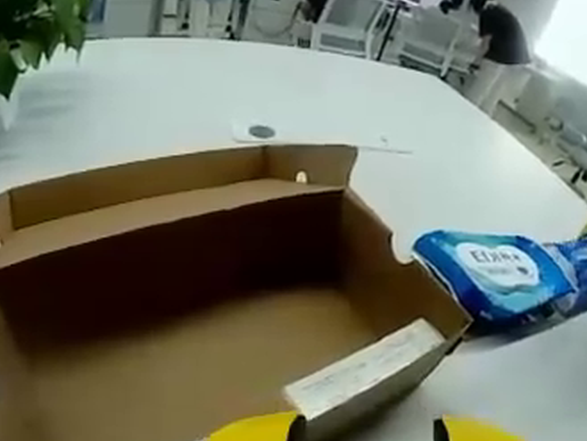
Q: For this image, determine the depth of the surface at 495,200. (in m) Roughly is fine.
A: About 0.54m.
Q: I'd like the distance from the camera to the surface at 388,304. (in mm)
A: I'd estimate 286mm.
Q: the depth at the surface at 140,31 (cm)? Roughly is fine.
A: Somewhere near 261cm.
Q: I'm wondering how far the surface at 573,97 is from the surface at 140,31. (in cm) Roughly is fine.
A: Just about 438cm.
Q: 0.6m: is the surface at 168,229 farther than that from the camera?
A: no
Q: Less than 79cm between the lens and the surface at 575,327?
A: yes
